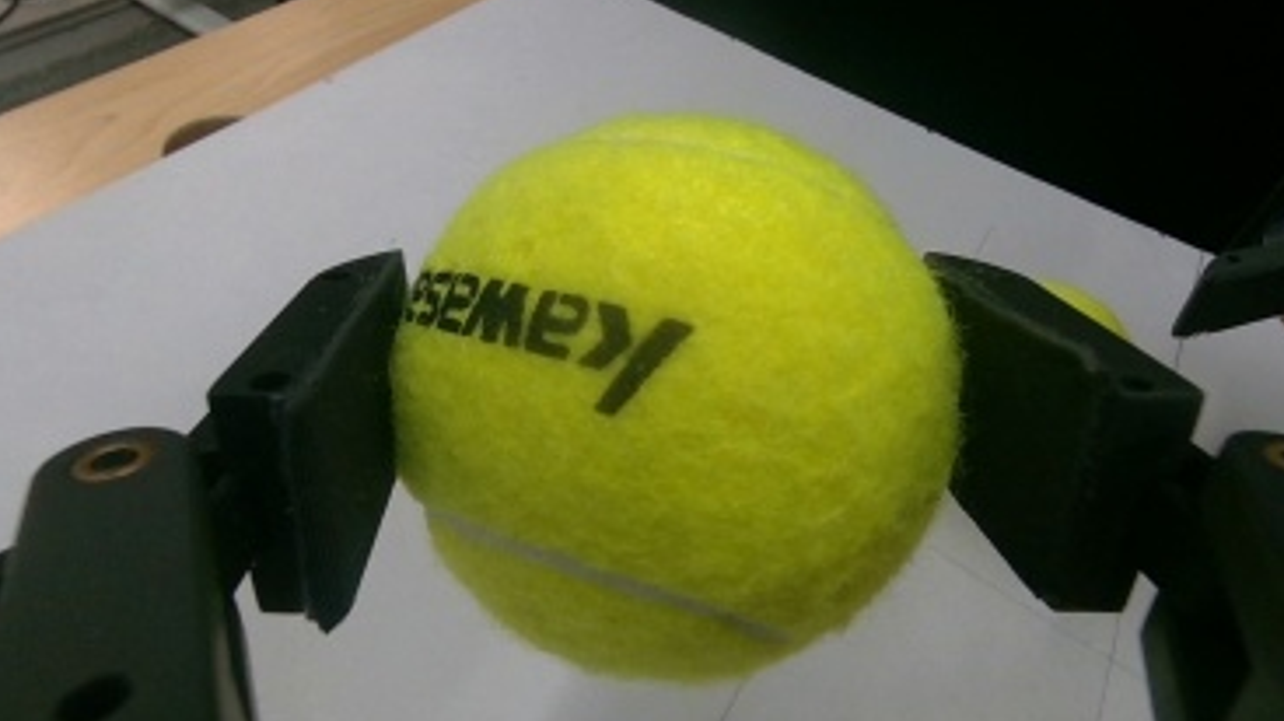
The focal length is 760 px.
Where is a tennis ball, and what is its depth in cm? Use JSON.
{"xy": [676, 362], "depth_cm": 7.5}
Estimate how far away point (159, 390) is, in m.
0.245
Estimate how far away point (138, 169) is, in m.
0.339
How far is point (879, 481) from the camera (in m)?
0.079
